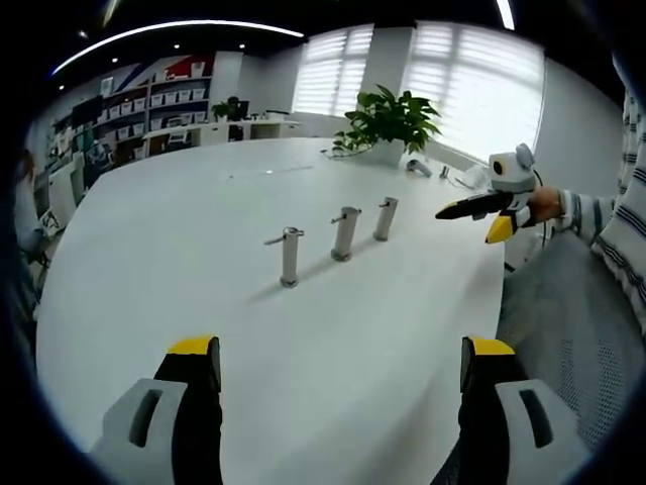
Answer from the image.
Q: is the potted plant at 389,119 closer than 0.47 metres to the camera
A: No.
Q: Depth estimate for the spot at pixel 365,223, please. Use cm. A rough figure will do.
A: Approximately 36 centimetres.
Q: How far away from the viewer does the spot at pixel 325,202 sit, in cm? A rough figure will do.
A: Approximately 40 centimetres.
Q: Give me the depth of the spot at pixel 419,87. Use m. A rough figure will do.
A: Approximately 1.90 metres.
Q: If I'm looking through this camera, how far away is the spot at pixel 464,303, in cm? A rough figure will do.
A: Approximately 23 centimetres.
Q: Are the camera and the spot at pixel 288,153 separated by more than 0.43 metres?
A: Yes.
